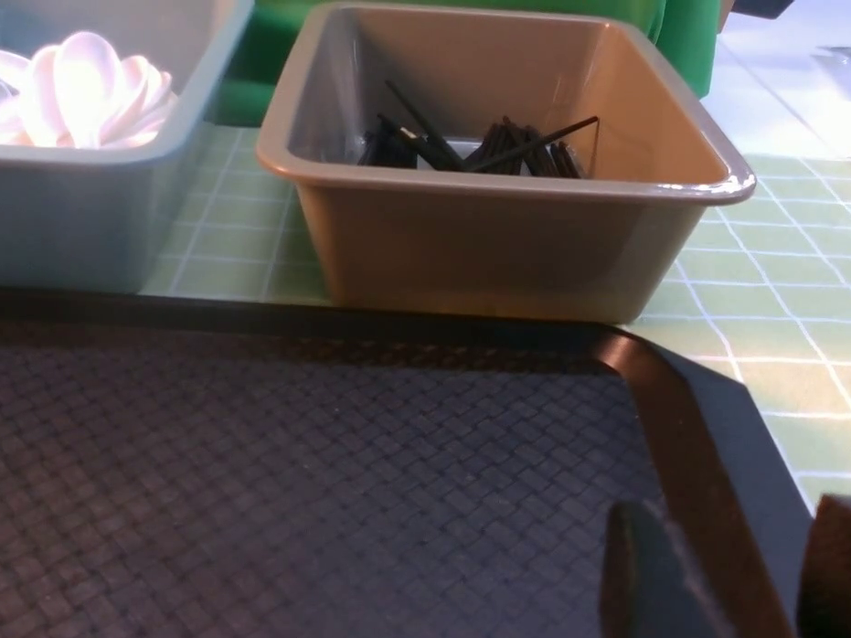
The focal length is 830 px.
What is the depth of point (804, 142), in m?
0.653
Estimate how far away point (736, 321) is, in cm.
44.3
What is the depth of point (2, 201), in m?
0.373
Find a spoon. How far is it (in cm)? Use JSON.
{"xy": [90, 76], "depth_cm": 48.9}
